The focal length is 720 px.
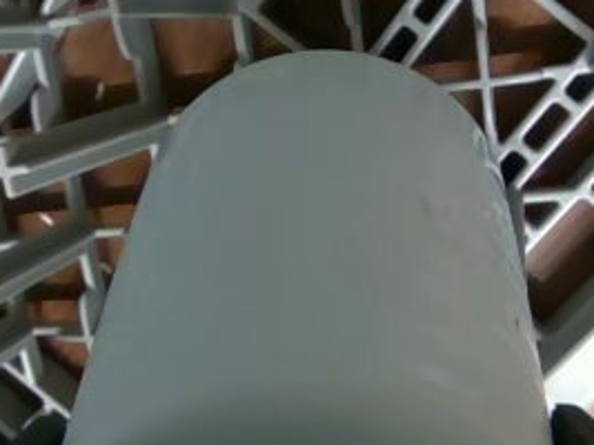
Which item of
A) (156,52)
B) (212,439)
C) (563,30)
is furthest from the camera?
(156,52)

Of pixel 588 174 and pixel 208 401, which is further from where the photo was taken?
pixel 588 174

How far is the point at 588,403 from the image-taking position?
0.22 metres

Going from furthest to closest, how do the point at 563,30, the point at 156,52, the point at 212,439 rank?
the point at 156,52, the point at 563,30, the point at 212,439

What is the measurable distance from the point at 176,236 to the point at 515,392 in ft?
0.14

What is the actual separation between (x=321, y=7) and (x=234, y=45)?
0.108ft

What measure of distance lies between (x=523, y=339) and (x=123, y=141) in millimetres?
159

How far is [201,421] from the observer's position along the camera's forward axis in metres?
0.07

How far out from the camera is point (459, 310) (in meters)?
0.08

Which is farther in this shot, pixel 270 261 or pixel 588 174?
pixel 588 174

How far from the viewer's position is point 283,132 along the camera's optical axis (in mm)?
99

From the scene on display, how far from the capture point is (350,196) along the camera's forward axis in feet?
0.29

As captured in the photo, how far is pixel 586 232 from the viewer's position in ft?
0.74

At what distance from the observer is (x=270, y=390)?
7.1 centimetres

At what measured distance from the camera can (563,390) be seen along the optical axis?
218mm

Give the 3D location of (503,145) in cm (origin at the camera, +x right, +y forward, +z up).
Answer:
(6.3, 21.6, 2.3)

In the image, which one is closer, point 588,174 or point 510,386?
point 510,386

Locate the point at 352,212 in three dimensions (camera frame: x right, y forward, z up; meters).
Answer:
(0.007, 0.087, 0.001)

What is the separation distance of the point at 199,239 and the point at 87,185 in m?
0.20

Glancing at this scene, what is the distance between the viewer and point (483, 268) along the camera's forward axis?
8.9 cm

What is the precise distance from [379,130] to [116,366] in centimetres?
4.7

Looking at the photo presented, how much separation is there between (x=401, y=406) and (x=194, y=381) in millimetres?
21

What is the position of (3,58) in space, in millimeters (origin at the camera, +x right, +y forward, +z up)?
(-106, 264, 59)
